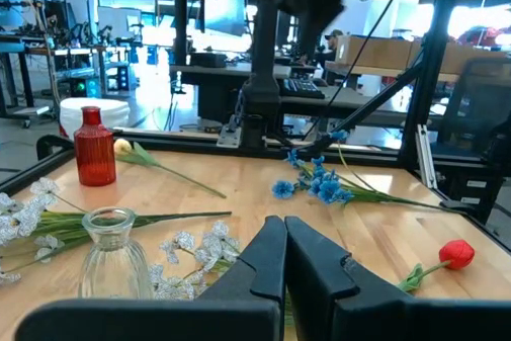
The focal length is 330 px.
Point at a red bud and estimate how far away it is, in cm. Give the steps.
Pixel: (457, 252)
Edges: (449, 261), (468, 243)
Apparent size = √((468 − 449)² + (261 − 243)²) = 26 px
Real size ≈ 3.3 cm
Distance = focal length × real size ÷ apparent size = 330 × 3.3 ÷ 26 = 41.9 cm
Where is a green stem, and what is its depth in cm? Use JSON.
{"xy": [161, 166], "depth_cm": 65.3}
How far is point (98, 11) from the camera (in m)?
4.062
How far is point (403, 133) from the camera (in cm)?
77.0
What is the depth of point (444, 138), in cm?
236.2
